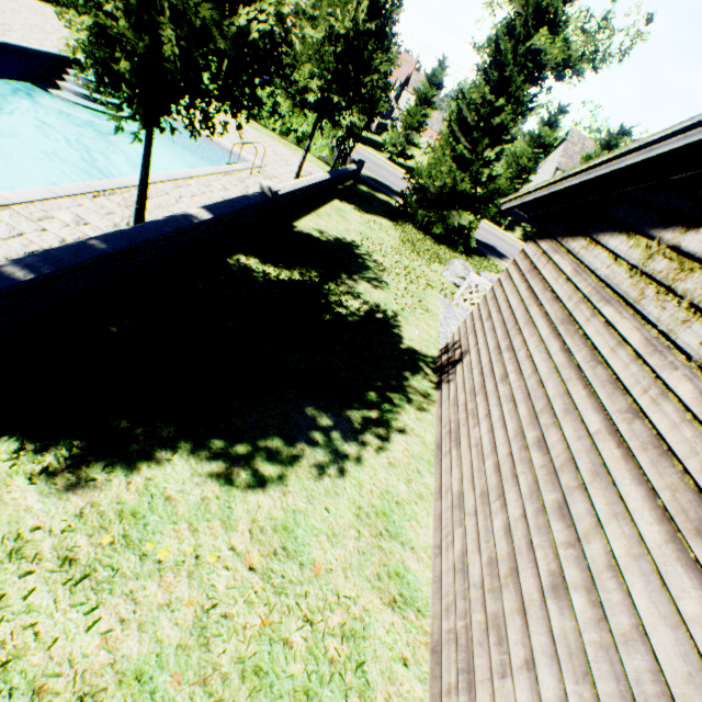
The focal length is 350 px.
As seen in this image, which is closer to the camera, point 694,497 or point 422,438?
point 694,497

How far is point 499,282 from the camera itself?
7312 millimetres

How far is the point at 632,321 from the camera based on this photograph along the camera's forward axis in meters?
3.44

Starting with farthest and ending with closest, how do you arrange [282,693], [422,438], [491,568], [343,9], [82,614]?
[343,9] → [422,438] → [491,568] → [282,693] → [82,614]

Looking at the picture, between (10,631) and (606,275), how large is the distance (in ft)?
21.1

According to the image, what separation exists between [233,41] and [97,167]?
31.4ft

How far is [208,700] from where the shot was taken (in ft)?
8.92

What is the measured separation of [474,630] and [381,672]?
3.24 feet

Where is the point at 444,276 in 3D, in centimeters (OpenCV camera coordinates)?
(375, -296, 1402)

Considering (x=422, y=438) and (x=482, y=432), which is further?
(x=422, y=438)

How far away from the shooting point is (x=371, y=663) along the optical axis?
3379 millimetres

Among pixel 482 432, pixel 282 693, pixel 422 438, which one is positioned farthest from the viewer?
pixel 422 438

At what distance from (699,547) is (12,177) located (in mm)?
14575

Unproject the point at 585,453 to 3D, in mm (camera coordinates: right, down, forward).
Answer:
(2107, 923, 3158)

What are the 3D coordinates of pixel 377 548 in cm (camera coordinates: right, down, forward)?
(33, 241, 427)

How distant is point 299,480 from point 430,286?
373 inches

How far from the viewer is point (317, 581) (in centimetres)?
369

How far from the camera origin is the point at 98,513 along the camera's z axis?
10.7 ft

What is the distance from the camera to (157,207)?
784 cm

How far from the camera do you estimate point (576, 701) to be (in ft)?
7.36

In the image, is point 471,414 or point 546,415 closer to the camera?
point 546,415

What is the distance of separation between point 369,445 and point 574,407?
289 centimetres

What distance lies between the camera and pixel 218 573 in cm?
335
